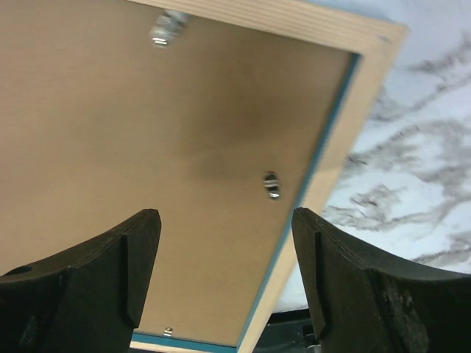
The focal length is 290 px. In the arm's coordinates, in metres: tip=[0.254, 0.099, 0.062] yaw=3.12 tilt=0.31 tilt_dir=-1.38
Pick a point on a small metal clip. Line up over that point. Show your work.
Small metal clip: at (272, 183)
Going straight down, the gripper lands at: (233, 167)
Gap right in the picture: about 0.026 m
Gap up in the picture: about -0.010 m
Picture right, in the arm's axes = (cos(yaw), sin(yaw)) = (cos(3.12), sin(3.12)) = (-1.000, 0.022)
Picture up, in the arm's axes = (-sin(yaw), cos(yaw)) = (-0.022, -1.000)
Move = gap right * picture right + gap up * picture up = 0.026 * (-1.000, 0.022) + (-0.010) * (-0.022, -1.000) = (-0.026, 0.011) m
Goal = tip + move = (0.254, 0.099) + (-0.026, 0.011) = (0.228, 0.110) m
Distance to move = sqrt((-0.026)^2 + 0.011^2) = 0.028 m
Lined up before the move (within 0.02 m)? 0.028 >= 0.02, so no
